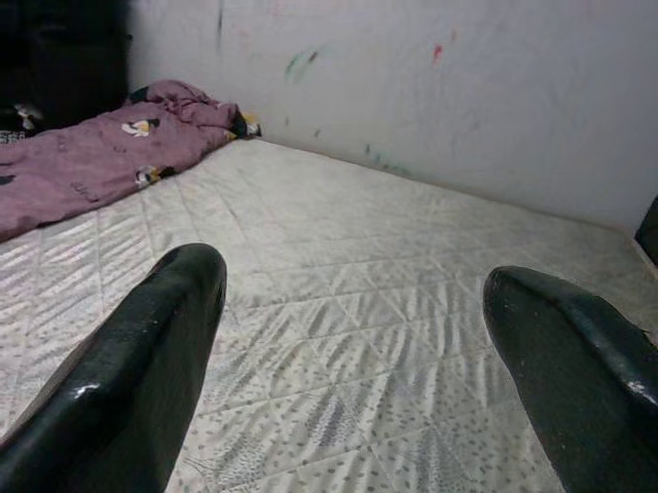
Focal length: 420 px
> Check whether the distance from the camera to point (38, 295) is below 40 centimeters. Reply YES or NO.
NO
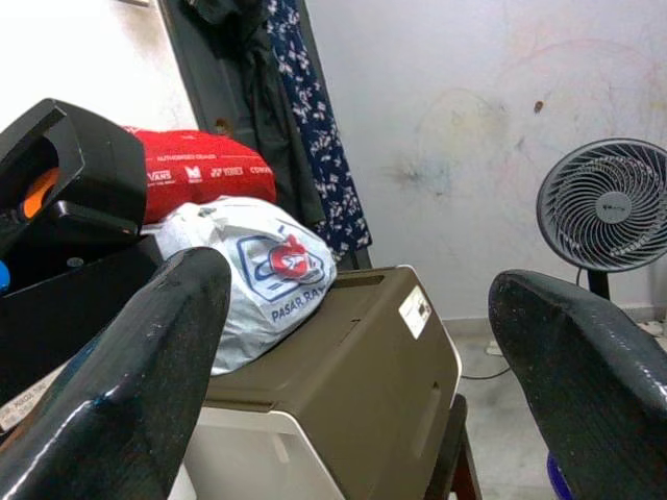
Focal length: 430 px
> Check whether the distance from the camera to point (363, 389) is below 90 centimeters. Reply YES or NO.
YES
